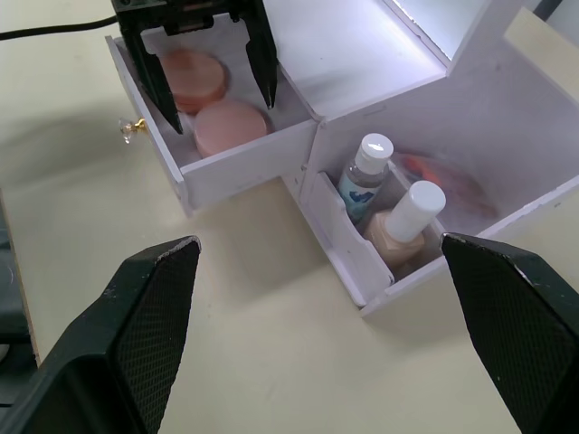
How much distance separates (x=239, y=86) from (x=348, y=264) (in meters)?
0.178

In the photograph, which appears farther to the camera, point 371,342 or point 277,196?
point 277,196

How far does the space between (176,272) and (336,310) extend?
0.778ft

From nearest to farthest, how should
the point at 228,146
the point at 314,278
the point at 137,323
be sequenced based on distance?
the point at 137,323, the point at 228,146, the point at 314,278

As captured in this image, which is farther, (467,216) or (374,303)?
(467,216)

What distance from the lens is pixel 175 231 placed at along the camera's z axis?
12.49 inches

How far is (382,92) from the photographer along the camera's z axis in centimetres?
26.3

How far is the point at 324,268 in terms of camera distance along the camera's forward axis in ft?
1.041

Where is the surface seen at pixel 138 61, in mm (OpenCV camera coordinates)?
(-101, -101, 236)

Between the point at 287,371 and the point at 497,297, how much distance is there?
0.227m

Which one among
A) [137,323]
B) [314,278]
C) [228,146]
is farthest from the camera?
[314,278]

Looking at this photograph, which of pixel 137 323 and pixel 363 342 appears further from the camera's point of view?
pixel 363 342

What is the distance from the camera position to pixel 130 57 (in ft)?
0.789

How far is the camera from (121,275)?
0.070 meters

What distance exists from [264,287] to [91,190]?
0.602ft

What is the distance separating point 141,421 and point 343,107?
22.8 centimetres

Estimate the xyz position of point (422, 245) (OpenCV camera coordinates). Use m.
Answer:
(0.096, 0.023, 0.261)

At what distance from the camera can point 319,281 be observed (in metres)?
0.311

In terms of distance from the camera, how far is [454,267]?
96mm

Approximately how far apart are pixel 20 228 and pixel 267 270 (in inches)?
8.46

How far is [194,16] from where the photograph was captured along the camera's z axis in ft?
0.830

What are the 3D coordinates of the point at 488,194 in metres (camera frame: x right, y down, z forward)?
(0.194, -0.019, 0.348)

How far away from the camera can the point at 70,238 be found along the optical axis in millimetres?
304
